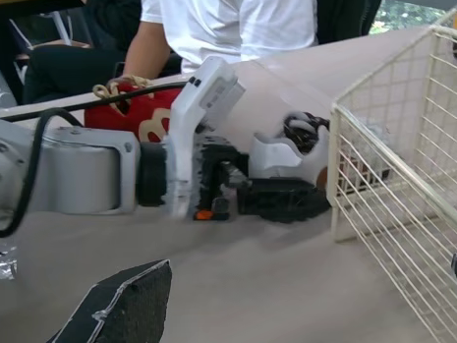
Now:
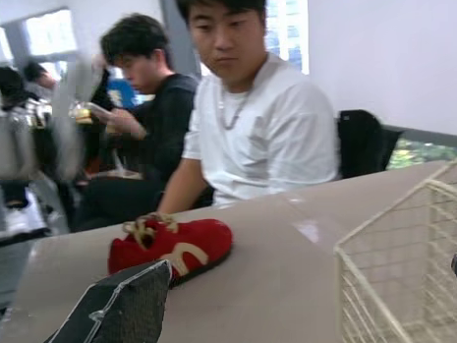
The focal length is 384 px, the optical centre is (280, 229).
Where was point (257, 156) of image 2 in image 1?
[228, 18]
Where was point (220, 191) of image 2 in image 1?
[187, 60]
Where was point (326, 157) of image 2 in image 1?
[304, 19]
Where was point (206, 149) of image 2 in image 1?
[168, 11]
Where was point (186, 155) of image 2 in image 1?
[145, 18]
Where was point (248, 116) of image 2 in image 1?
out of view
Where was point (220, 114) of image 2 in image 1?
out of view
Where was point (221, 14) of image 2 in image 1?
out of view
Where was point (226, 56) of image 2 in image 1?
out of view
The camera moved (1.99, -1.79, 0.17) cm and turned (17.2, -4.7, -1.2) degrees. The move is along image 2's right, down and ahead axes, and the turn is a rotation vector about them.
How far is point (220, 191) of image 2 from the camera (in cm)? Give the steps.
Same point in image 1: (187, 60)
Lens distortion: small
Without the rotation = (187, 60) rotated by (-17.2, 4.7, 1.2) degrees = (228, 185)
Parallax in x = 228 − 220 = 8 px, too small to triangulate
Estimated depth ≈ 97.8 cm
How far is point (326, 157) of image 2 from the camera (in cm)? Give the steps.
Same point in image 1: (304, 19)
Lens distortion: small
Without the rotation = (304, 19) rotated by (-17.2, 4.7, 1.2) degrees = (335, 151)
Parallax in x = 335 − 326 = 9 px, too small to triangulate
Estimated depth ≈ 83.8 cm
